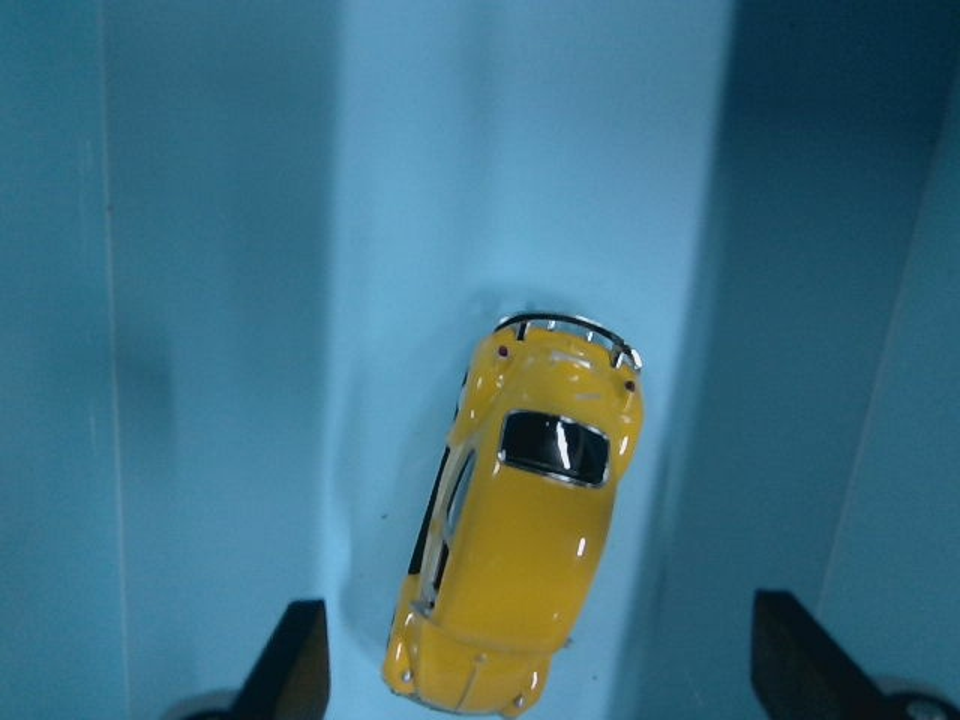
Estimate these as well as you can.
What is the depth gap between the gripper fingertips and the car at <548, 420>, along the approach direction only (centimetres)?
1.8 centimetres
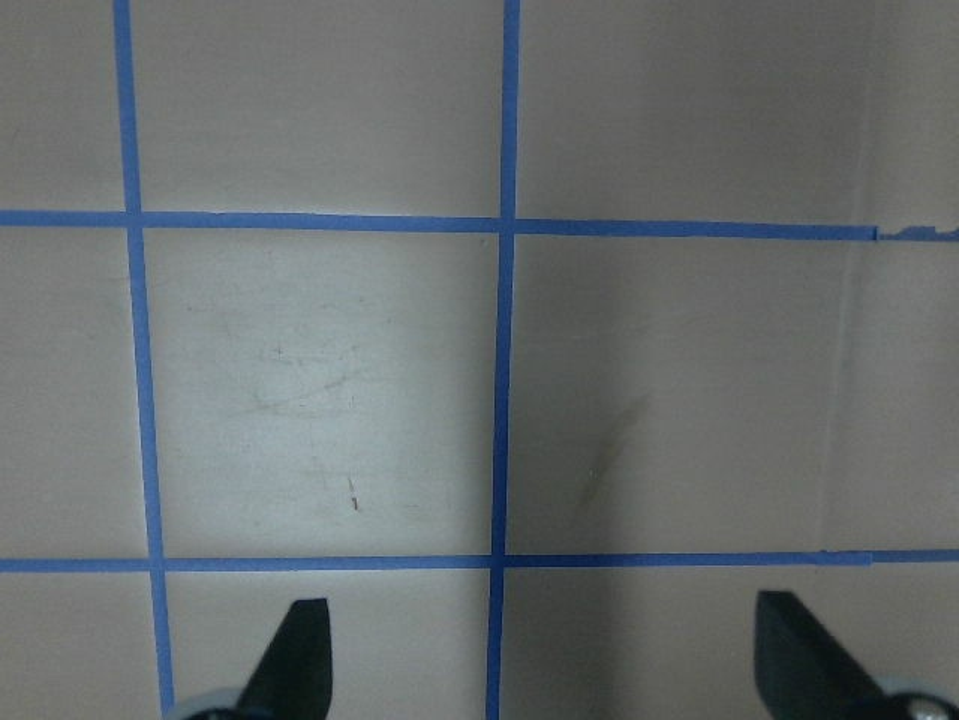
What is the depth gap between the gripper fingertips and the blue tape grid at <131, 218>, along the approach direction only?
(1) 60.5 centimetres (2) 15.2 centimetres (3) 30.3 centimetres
(3)
